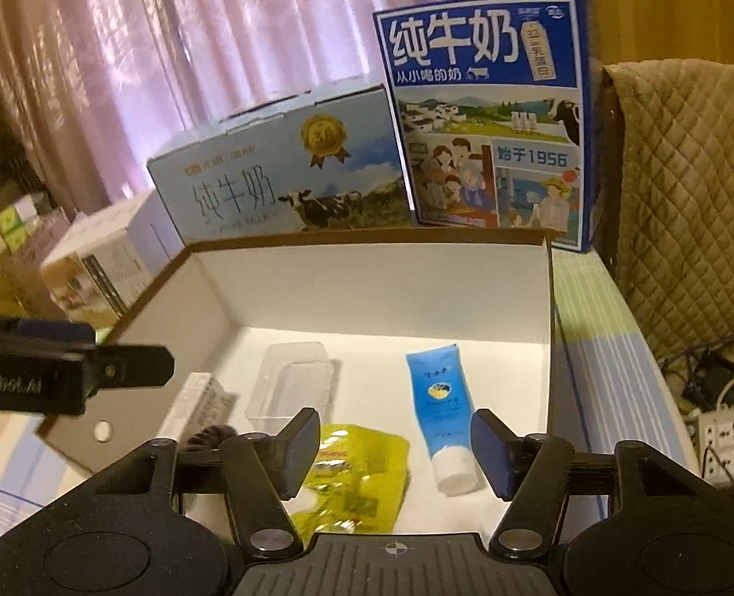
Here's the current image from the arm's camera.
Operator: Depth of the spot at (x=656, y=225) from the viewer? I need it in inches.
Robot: 18.2 inches
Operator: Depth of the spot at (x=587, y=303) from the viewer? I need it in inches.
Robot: 14.3 inches
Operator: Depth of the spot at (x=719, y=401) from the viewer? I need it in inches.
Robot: 17.0 inches
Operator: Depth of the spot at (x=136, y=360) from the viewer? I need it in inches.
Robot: 6.2 inches
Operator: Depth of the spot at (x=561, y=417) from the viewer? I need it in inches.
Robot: 11.1 inches
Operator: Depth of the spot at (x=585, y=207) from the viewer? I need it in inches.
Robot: 15.2 inches
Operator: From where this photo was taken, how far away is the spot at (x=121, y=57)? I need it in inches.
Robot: 44.9 inches
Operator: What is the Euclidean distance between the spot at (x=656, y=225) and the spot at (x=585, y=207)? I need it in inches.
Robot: 6.9 inches
